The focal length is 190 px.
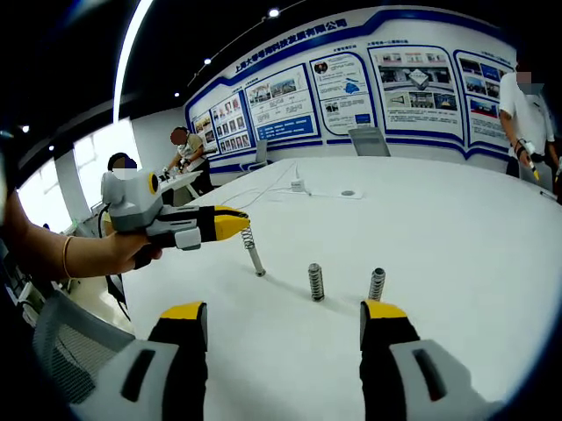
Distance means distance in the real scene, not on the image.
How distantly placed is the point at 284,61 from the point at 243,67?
81.2 cm

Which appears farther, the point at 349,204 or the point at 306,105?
the point at 306,105

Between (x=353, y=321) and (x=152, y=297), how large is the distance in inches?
13.64

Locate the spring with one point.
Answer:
[248,235]

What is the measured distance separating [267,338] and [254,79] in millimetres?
3115

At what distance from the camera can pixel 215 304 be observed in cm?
24.3

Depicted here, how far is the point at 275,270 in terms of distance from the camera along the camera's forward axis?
0.961ft

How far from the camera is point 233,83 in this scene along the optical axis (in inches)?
98.70

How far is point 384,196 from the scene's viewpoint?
44.4cm

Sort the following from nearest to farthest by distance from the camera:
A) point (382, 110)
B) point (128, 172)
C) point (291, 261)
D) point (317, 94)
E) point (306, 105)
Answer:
point (128, 172), point (291, 261), point (382, 110), point (317, 94), point (306, 105)

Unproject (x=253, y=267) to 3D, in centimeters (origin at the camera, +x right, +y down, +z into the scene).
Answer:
(-5.3, 8.8, 30.9)

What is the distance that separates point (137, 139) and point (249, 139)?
286.5 centimetres

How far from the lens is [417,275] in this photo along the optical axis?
0.668 feet

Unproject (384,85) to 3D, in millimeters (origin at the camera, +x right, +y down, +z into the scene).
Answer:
(1064, -1404, 1378)

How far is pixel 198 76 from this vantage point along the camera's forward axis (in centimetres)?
280.7

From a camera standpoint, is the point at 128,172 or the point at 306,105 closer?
the point at 128,172

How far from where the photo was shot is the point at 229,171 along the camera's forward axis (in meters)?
3.732

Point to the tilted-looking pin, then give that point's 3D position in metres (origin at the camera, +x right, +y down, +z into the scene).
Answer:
(257, 260), at (-0.040, 0.066, 0.275)

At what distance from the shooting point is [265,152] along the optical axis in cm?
264.8
